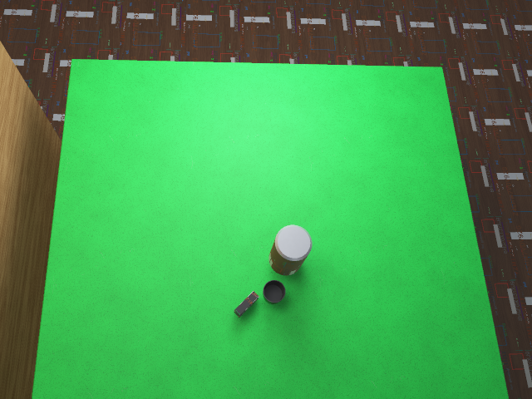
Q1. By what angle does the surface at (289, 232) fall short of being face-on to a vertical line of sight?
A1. Roughly 1°

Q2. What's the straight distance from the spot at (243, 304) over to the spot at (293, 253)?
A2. Roughly 14.5 cm

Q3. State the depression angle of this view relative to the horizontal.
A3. Roughly 68°

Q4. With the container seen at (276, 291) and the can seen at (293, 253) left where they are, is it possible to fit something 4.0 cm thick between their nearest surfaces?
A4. No

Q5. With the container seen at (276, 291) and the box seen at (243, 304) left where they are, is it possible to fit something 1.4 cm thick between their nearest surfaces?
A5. No

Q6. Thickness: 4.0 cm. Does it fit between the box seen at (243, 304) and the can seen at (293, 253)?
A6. Yes

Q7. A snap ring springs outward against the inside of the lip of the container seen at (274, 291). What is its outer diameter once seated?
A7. Roughly 3.9 cm

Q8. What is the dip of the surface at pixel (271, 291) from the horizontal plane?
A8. Roughly 1°

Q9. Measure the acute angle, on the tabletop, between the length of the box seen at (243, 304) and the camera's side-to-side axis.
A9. Roughly 46°

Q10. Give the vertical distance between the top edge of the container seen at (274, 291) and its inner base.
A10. Roughly 2.7 cm

